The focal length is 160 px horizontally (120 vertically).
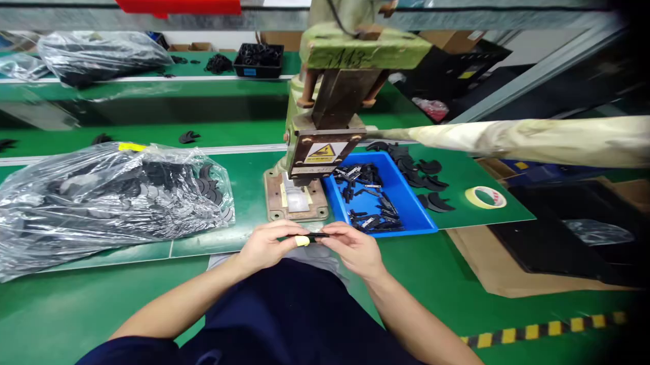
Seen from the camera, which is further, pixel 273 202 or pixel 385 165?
pixel 385 165

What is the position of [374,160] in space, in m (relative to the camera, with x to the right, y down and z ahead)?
(0.147, -0.094, 0.576)

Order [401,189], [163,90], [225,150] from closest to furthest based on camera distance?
[225,150] < [401,189] < [163,90]

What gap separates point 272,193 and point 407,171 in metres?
0.456

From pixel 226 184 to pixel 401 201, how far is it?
49.8 cm

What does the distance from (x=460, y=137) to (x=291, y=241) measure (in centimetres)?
25.8

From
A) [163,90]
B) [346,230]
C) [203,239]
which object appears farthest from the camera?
[163,90]

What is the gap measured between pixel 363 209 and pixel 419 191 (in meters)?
0.206

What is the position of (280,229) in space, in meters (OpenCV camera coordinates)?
(-0.069, 0.100, 0.244)

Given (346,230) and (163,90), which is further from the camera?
(163,90)

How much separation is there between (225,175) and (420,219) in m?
0.543

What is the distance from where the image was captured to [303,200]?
40.5cm

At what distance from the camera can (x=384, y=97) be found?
831 mm

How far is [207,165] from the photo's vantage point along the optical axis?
42.7 centimetres

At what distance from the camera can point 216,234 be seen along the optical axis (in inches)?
13.67

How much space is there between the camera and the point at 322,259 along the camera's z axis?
0.521m

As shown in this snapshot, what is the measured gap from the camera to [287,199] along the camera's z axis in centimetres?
40.1

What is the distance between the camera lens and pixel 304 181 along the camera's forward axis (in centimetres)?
33.3

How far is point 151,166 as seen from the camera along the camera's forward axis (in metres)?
0.314

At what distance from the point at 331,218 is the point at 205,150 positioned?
1.477 ft

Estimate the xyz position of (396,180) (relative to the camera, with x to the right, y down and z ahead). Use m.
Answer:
(0.185, -0.006, 0.520)

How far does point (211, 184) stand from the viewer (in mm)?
408

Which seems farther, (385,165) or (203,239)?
(385,165)
